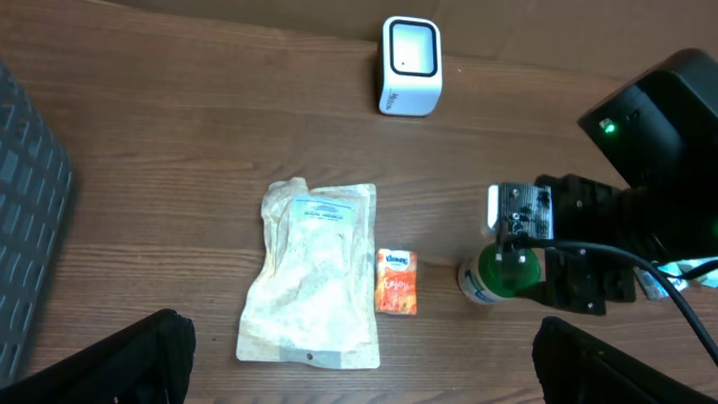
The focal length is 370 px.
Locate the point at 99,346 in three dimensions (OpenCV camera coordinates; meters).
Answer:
(-0.051, 0.028, 0.071)

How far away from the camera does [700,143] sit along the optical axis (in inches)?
8.08

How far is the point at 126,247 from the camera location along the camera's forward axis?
41.9 cm

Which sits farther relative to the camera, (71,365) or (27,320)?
(27,320)

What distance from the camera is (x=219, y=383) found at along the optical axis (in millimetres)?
385

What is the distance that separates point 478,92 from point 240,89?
0.391 metres

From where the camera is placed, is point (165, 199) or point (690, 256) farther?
point (165, 199)

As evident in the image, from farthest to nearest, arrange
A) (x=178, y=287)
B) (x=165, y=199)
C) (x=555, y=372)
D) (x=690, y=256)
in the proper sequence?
(x=165, y=199) → (x=178, y=287) → (x=690, y=256) → (x=555, y=372)

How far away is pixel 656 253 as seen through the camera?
24.8cm

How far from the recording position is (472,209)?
1.743ft

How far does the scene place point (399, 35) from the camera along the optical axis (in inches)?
20.70

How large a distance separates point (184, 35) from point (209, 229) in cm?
32.1

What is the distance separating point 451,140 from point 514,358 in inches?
12.60

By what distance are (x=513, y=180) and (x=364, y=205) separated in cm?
25.1

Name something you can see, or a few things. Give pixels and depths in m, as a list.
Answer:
- bottle [489,278]: 0.412 m

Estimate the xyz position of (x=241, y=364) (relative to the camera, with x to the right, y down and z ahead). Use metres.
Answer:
(-0.130, 0.176, 0.396)

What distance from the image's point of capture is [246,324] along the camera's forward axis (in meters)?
0.384

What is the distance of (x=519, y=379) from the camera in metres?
0.448
